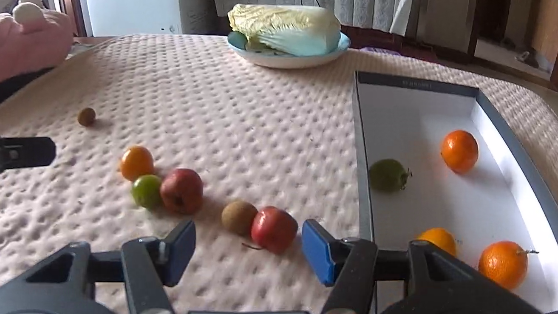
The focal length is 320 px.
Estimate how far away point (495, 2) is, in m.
2.241
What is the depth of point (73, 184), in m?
0.275
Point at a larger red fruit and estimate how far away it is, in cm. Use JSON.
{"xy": [273, 229], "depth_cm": 19.8}
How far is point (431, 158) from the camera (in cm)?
27.9
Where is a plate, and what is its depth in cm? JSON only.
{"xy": [268, 58], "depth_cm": 44.7}
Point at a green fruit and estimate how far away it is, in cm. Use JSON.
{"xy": [389, 176], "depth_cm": 23.6}
